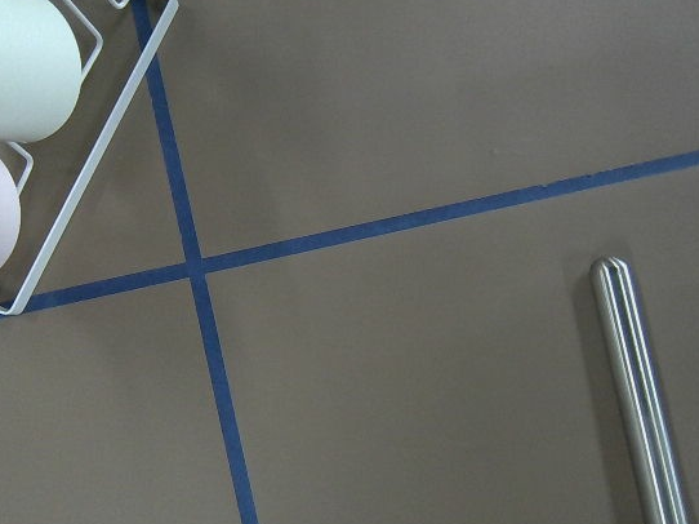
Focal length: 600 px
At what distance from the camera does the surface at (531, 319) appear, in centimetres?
I'd estimate 39.0 cm.
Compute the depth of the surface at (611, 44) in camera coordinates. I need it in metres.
It's about 0.413 m away.
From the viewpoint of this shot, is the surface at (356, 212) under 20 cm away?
No.
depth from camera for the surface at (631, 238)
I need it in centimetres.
About 40.1 cm.
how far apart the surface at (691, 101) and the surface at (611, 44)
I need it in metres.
My estimate is 0.067 m.
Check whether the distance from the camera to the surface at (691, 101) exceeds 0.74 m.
No.
